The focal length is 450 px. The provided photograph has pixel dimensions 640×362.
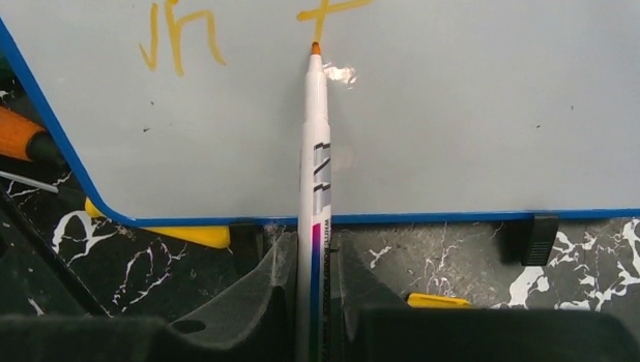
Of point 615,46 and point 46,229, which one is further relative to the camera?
point 46,229

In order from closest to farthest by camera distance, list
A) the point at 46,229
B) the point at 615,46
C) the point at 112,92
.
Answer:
1. the point at 615,46
2. the point at 112,92
3. the point at 46,229

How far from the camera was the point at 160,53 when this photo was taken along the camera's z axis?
171mm

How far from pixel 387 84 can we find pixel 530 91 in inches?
2.25

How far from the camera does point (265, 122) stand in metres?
0.191

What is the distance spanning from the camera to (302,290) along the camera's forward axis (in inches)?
4.40

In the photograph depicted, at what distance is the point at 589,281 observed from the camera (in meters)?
0.241

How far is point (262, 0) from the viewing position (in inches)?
6.14

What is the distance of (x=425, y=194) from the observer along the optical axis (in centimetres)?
21.7

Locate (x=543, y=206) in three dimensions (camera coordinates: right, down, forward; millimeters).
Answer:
(112, 13, 219)

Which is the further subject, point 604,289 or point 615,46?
point 604,289

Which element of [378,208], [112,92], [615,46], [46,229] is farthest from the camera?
[46,229]

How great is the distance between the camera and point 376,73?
174 millimetres

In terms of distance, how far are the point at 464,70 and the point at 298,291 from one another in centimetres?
11.0

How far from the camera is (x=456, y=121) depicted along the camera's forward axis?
7.38 inches

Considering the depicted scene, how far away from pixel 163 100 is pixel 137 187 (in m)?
0.055

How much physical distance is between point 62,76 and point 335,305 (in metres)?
0.153

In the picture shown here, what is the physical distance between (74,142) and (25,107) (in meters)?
0.111

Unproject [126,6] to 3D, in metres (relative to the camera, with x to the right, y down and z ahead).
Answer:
(-0.067, -0.060, 0.159)

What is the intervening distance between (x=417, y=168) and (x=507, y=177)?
0.044 metres

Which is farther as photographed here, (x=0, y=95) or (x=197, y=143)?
(x=0, y=95)

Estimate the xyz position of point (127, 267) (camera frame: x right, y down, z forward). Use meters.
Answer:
(-0.108, 0.049, 0.256)

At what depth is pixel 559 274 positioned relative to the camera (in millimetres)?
242
